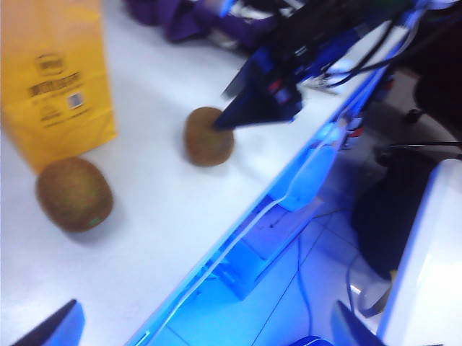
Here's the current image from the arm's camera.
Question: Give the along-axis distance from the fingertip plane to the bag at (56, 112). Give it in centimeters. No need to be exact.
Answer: approximately 23 centimeters

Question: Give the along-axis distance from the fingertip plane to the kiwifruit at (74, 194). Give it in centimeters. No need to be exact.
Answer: approximately 17 centimeters

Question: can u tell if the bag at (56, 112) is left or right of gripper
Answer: left

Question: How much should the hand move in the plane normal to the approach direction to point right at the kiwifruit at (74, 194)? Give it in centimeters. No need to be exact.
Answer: left by 13 centimeters / down by 7 centimeters

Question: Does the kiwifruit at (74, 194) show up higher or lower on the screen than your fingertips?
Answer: higher

